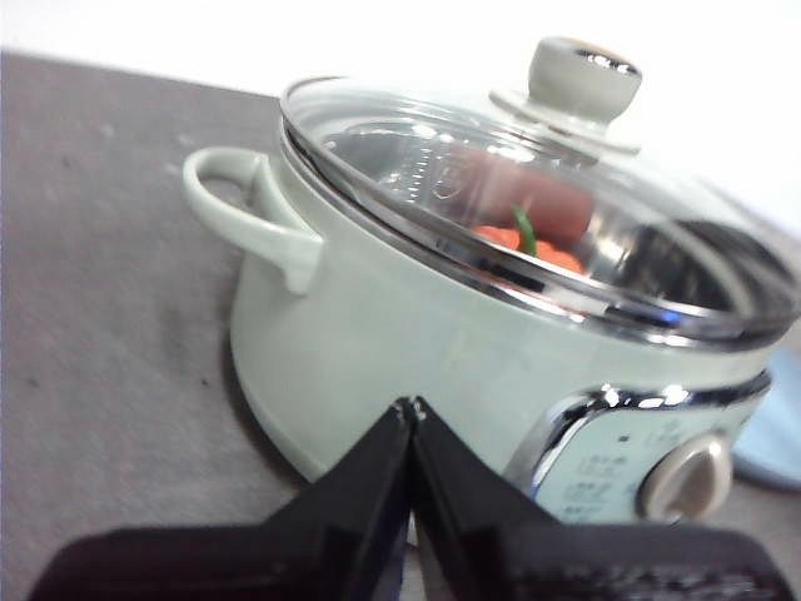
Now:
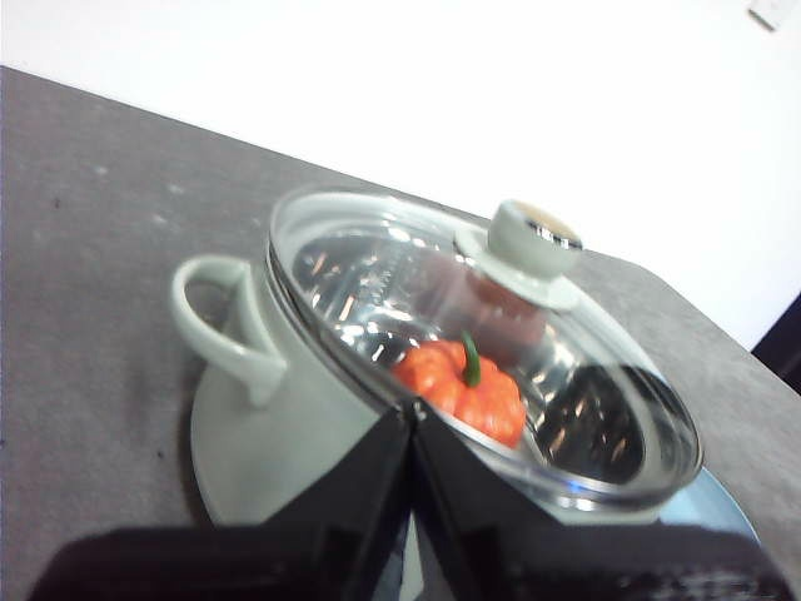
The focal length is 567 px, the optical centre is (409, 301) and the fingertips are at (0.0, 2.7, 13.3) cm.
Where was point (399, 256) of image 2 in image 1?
[427, 155]
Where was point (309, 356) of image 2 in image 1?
[348, 223]
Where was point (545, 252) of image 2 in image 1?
[601, 81]
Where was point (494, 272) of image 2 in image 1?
[540, 127]
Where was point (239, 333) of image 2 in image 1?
[266, 220]
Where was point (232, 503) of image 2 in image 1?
[287, 412]
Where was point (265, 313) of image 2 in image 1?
[291, 193]
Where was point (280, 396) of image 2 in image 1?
[323, 277]
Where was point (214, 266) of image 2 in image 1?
[227, 158]
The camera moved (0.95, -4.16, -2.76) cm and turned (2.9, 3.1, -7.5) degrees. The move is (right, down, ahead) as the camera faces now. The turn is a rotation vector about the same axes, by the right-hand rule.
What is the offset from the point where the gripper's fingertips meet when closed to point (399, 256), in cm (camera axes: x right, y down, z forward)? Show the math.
Same point in image 1: (427, 155)
Lens distortion: small
With the camera's turn undone = (427, 155) rotated by (-2.9, -3.1, 7.5) degrees = (413, 187)
Parallax in y = 187 - 256 = -69 px
Pixels from centre = 187 - 301 = -114 px
Depth = (focal length · move down - pixels from centre · move ahead) / parallax = (567 · (-4.16) - (-114) · (-2.76)) / (-69) = (-2358.72 - 314.64) / (-69) = -2673.36 / (-69) = 38.7 cm
Right of the camera = (x - centre x) · depth / focal length = (399 - 409) · 38.7 / 567 = -0.7 cm
Down from the camera = (y - centre y) · depth / focal length = (256 - 301) · 38.7 / 567 = -3.1 cm
Offset = (right, down, depth) - fingertips = (-0.7, -3.1, 38.7) - (0.0, 2.7, 13.3) = (-0.7, -5.8, 25.4) cm
Between the fingers? no
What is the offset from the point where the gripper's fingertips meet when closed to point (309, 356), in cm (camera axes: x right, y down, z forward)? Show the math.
Same point in image 1: (348, 223)
Lens distortion: small
With the camera's turn undone = (348, 223) rotated by (-2.9, -3.1, 7.5) degrees = (326, 242)
Parallax in y = 242 - 356 = -114 px
Pixels from centre = 242 - 301 = -59 px
Depth = (focal length · move down - pixels from centre · move ahead) / parallax = (567 · (-4.16) - (-59) · (-2.76)) / (-114) = (-2358.72 - 162.84) / (-114) = -2521.56 / (-114) = 22.1 cm
Right of the camera = (x - centre x) · depth / focal length = (309 - 409) · 22.1 / 567 = -3.9 cm
Down from the camera = (y - centre y) · depth / focal length = (356 - 301) · 22.1 / 567 = 2.1 cm
Offset = (right, down, depth) - fingertips = (-3.9, 2.1, 22.1) - (0.0, 2.7, 13.3) = (-3.9, -0.6, 8.8) cm
Between the fingers? no
